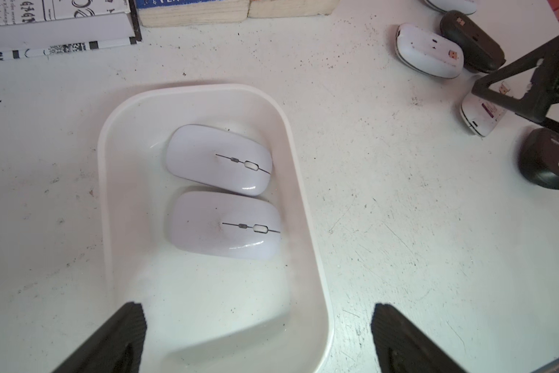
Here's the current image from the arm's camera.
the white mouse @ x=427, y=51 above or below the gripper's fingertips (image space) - Above
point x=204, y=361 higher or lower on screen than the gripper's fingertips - Lower
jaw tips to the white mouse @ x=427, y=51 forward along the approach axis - 31.9 centimeters
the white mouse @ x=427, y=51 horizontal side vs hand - Right
